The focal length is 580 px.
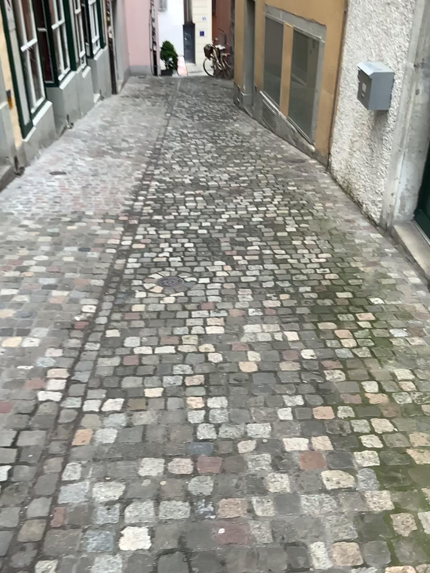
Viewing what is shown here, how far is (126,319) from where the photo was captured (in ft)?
10.9

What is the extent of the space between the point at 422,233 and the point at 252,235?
1.28m

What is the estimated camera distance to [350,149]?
16.3 ft

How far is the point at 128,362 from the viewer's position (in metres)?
2.90

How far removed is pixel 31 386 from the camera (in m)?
2.67

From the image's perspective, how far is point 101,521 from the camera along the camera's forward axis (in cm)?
197

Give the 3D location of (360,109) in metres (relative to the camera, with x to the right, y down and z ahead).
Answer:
(1.18, -1.44, 4.70)

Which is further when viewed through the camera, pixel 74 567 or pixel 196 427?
pixel 196 427

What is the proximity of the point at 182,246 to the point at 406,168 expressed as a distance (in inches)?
69.4

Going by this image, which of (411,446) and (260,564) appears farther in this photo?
(411,446)

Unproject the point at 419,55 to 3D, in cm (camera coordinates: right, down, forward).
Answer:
(138, -156, 392)

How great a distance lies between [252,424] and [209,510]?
51 cm

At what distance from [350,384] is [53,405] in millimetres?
1360

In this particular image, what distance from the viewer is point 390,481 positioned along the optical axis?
6.98 feet

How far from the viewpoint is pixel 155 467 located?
2.20 meters

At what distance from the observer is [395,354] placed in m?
2.96

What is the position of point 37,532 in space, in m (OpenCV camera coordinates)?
(-0.60, 0.83, 1.93)

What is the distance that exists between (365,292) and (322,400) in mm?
1234

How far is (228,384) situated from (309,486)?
726 millimetres

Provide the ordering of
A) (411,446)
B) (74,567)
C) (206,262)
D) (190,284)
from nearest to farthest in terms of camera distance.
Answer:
(74,567)
(411,446)
(190,284)
(206,262)

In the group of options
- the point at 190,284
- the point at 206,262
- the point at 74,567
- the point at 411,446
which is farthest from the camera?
the point at 206,262

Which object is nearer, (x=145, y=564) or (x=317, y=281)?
(x=145, y=564)

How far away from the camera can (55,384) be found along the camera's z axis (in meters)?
2.70
